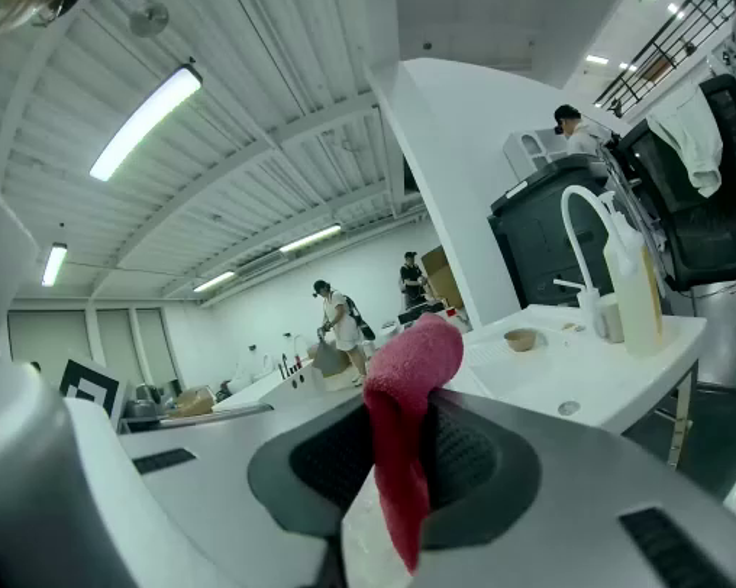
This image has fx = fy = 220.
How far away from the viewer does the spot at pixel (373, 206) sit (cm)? 411.2 cm.
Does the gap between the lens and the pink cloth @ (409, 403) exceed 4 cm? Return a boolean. True
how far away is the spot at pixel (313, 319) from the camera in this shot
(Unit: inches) 192.7 in.
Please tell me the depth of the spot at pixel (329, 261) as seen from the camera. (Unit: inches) 187.8 in.
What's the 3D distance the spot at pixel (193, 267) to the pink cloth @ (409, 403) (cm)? 572.2 cm.
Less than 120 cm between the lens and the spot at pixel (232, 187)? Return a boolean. False
